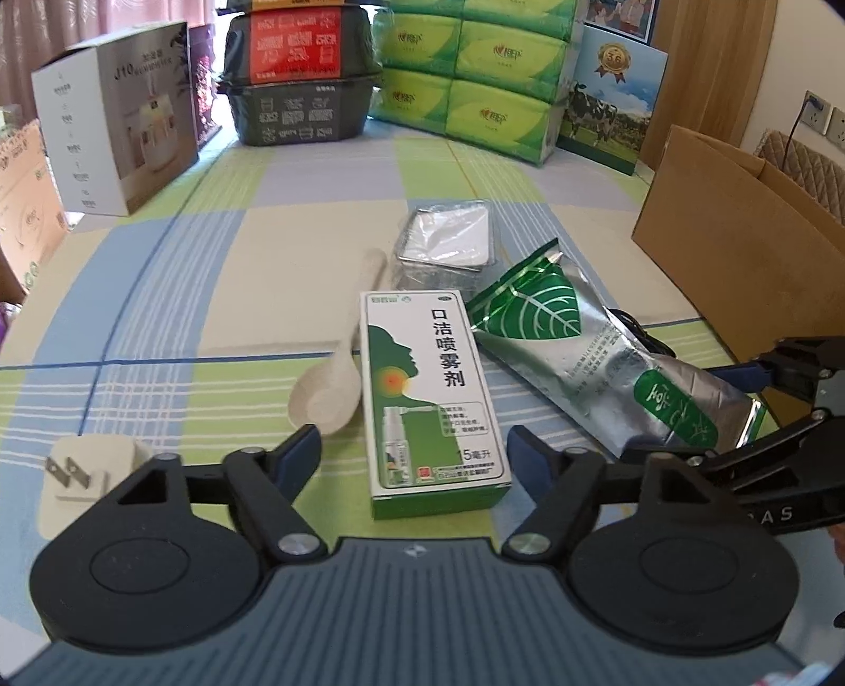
Prompt: the spray box at [435, 453] how wide
a. 5.4 cm
b. 1.4 cm
c. 2.8 cm
Response: a. 5.4 cm

